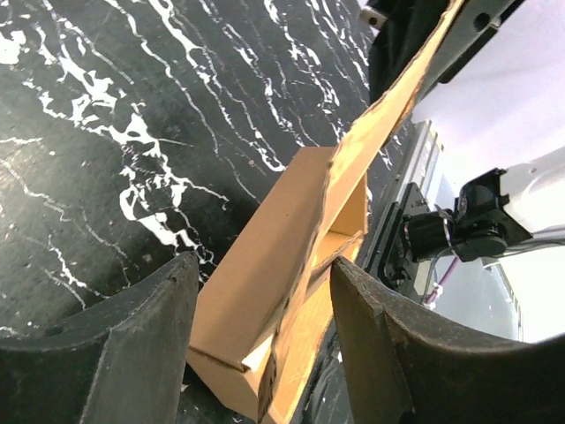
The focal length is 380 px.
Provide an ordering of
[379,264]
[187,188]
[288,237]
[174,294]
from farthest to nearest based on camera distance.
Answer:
[379,264] > [187,188] > [288,237] > [174,294]

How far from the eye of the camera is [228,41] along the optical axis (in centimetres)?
35.1

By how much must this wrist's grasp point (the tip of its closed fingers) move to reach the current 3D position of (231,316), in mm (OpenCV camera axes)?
(-19, 35, 49)

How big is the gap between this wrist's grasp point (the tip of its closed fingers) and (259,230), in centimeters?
9.2

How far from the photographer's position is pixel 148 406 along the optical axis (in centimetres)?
8.8

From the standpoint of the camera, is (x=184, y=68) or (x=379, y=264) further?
(x=379, y=264)

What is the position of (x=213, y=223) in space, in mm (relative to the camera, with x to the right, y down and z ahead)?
(-53, 9, 291)

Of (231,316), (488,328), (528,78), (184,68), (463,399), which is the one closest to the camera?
(463,399)

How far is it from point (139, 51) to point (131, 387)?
0.853 ft

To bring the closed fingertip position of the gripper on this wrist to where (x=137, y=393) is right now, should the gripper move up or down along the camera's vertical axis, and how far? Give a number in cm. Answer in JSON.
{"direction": "down", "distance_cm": 2.0}

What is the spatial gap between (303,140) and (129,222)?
0.729 feet

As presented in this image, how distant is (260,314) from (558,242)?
29.15 inches

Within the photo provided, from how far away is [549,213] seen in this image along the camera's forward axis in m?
0.404

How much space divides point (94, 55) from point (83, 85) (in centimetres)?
2.5

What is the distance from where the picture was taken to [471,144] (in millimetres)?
725

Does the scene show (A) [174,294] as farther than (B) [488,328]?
No

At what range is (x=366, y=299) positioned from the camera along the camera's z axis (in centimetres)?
9.7

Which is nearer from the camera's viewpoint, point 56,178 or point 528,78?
point 56,178

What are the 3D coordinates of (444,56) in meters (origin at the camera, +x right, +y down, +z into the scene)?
(0.090, -0.087, 0.216)

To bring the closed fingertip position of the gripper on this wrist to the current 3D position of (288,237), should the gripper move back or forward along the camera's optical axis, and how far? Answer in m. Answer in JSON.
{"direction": "forward", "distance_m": 0.082}

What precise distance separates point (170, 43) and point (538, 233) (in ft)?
2.451

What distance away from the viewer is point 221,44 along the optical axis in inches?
13.50

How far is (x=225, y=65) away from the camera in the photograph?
34.1 centimetres

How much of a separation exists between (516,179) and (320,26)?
297mm

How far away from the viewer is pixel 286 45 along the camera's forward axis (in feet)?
1.392

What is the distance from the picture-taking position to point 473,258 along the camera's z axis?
0.470 m

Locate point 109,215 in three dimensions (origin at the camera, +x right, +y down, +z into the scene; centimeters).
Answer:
(-10.7, 0.2, 23.2)
